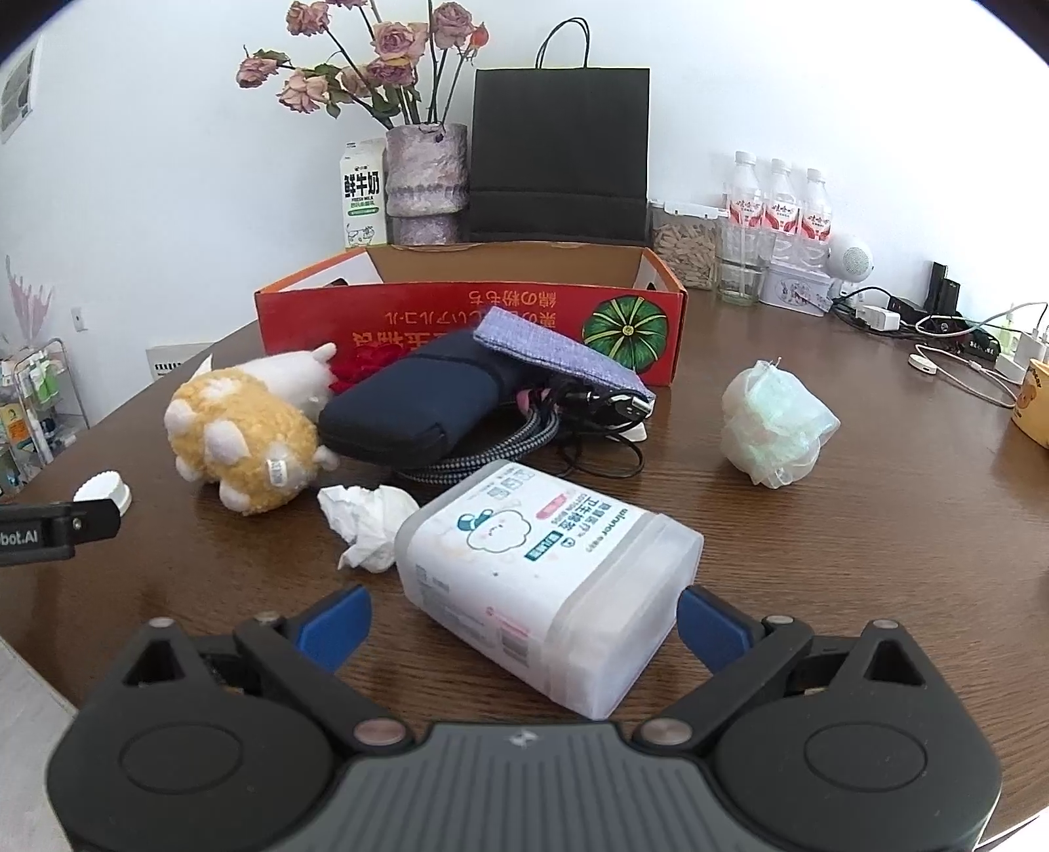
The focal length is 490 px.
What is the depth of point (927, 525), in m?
0.21
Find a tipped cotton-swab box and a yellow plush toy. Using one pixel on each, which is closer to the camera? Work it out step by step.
Tipped cotton-swab box: pixel (544, 577), depth ≈ 13.4 cm
Yellow plush toy: pixel (243, 435), depth ≈ 19.3 cm
Comparison: 13.4 < 19.3
Closer: tipped cotton-swab box
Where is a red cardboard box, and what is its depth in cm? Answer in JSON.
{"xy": [459, 320], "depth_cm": 33.2}
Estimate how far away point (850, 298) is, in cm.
64.5
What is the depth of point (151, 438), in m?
0.29
